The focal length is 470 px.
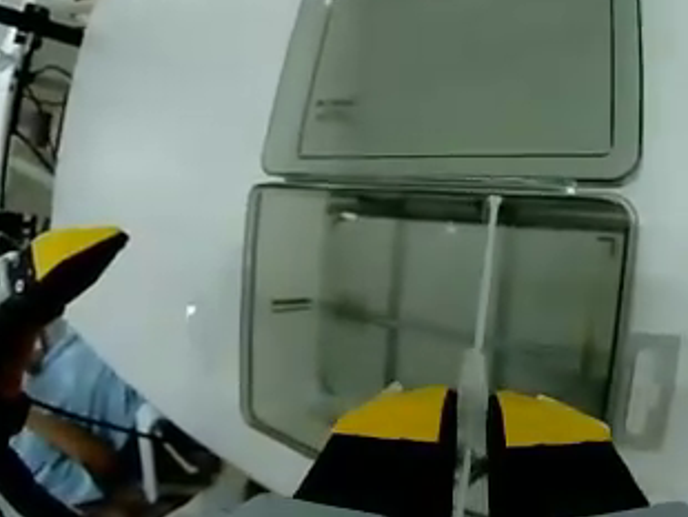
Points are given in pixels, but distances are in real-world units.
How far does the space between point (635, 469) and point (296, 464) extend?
0.19 metres

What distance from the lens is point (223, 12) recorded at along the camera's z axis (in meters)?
0.33

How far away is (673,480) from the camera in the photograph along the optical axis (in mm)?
134

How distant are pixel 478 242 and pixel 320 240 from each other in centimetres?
8.6

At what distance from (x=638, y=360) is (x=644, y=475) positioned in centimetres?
7.6

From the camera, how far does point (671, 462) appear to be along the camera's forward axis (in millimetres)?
135

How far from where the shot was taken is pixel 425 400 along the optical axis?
0.344ft

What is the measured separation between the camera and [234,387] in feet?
0.99

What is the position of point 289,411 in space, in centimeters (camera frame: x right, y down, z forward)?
(-3.0, 7.6, 22.7)

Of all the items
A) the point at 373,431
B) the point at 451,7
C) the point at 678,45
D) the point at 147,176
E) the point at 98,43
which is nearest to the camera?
the point at 373,431

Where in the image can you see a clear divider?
[482, 282]

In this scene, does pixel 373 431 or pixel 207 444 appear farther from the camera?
pixel 207 444

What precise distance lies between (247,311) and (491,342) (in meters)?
0.11

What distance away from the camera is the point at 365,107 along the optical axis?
0.19m

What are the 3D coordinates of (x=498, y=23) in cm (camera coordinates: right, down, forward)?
(5.7, -9.1, 15.8)

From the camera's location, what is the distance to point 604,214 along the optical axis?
15.1 cm

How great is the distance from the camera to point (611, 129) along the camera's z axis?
0.12m

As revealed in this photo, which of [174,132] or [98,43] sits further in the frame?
[98,43]
